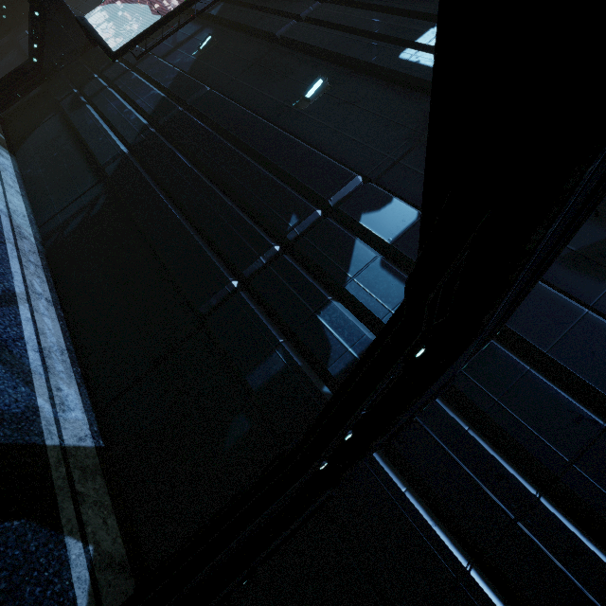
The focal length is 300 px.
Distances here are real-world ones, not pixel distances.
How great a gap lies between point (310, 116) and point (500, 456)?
6981 mm

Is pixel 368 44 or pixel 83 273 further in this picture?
pixel 368 44

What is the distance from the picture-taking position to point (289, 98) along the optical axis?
726 cm

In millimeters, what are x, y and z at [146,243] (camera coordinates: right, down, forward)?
(-3289, -1242, 6359)

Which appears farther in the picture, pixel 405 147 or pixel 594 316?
pixel 405 147

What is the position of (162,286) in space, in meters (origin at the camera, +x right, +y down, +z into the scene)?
(-2.64, -0.31, 5.68)

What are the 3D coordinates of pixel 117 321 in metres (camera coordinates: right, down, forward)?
(-3.42, 0.34, 5.60)

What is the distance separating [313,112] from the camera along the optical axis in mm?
6738

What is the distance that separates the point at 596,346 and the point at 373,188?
3526 millimetres

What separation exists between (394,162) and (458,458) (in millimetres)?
4770

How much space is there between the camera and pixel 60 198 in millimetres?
8234

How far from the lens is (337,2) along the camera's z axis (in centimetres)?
841

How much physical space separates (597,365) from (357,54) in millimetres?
7540

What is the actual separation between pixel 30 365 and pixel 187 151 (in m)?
5.40

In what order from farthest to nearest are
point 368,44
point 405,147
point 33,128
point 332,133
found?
1. point 33,128
2. point 368,44
3. point 332,133
4. point 405,147

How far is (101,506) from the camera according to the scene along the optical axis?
3.83 meters

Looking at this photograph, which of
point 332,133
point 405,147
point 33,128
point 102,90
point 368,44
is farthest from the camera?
point 33,128

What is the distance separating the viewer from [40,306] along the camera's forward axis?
5.70 metres

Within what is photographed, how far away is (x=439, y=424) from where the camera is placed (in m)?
3.28

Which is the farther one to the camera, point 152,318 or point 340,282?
point 152,318

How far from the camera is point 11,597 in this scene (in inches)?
101

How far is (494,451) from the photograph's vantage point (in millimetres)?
3088

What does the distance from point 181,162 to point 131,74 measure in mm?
6216
